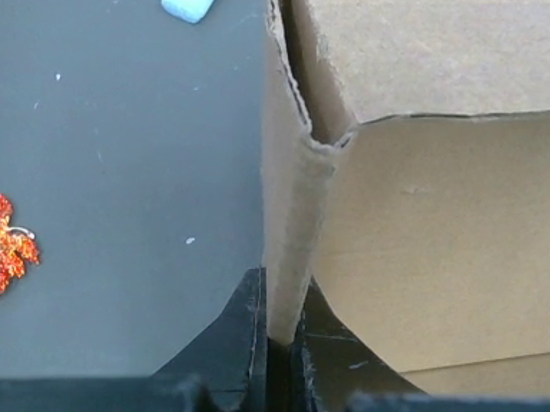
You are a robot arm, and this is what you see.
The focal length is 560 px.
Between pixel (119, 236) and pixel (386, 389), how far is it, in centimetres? Approximately 23.0 centimetres.
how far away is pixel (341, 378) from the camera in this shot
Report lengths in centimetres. Approximately 7.8 centimetres.
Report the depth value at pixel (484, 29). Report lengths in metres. Approximately 0.088 metres.
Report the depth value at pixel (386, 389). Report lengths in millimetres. Approximately 34 millimetres.
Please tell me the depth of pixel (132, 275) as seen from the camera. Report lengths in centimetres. Approximately 24.6 centimetres.
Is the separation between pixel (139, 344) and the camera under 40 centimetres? Yes.
